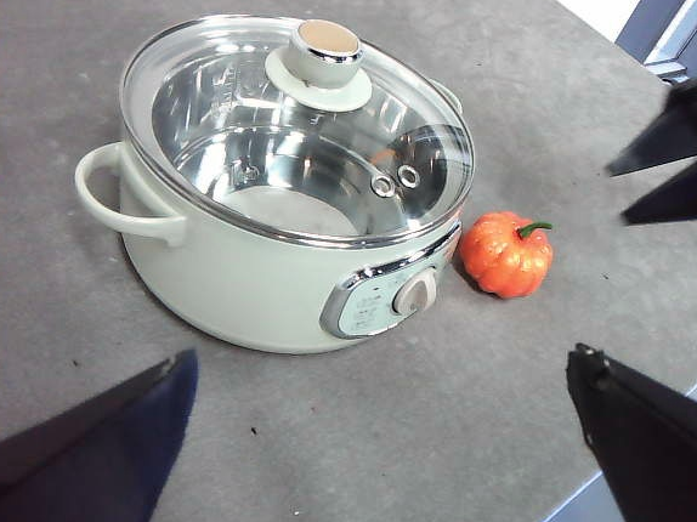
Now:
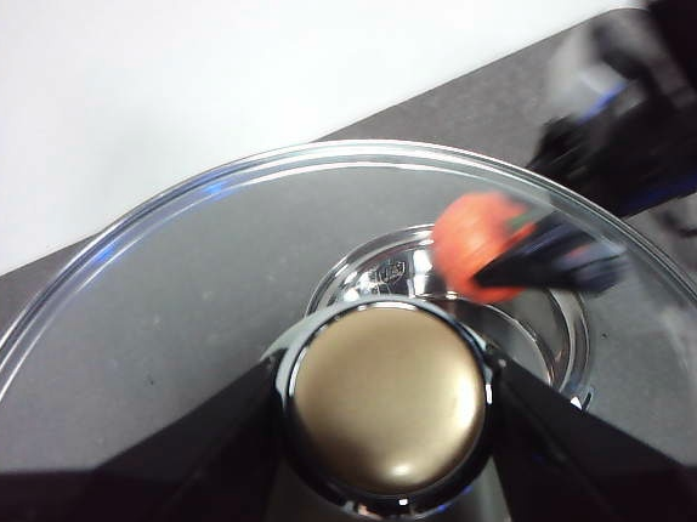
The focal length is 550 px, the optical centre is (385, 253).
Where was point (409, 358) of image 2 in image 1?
moved
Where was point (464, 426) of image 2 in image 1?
moved
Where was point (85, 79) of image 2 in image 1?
out of view
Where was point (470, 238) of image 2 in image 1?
out of view
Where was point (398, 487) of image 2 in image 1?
moved
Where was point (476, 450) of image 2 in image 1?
moved
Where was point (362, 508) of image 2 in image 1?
moved
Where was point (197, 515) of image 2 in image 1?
on the gripper
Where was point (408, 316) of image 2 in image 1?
moved
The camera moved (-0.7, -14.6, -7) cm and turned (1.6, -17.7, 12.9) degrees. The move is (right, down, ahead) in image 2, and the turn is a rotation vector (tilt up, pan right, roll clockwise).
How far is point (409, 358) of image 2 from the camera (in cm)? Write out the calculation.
In image 1: it moved, so can't triangulate
Depth ≈ 11.2 cm
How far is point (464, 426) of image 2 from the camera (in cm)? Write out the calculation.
In image 1: it moved, so can't triangulate
Depth ≈ 10.5 cm
